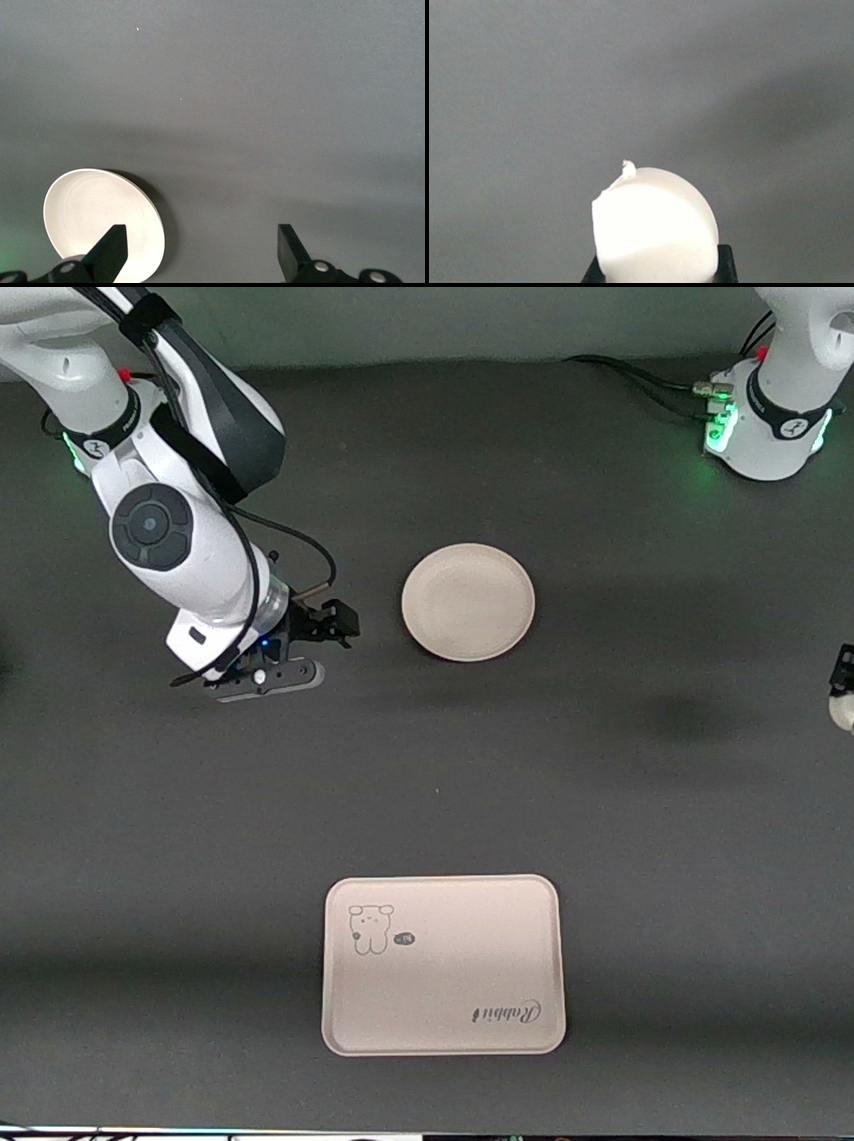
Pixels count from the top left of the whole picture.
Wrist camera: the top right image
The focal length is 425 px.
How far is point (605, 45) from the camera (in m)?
0.37
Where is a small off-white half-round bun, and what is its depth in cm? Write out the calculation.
Location: (655, 265)
Edges: (602, 271), (717, 259)
Apparent span = √((717 - 602)² + (271 - 259)²) = 116 px
Real span ≈ 3.9 cm
Depth = focal length × real span / apparent span = 425 × 3.9 / 116 = 14.3 cm
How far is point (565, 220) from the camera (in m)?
0.42
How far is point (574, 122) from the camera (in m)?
0.39
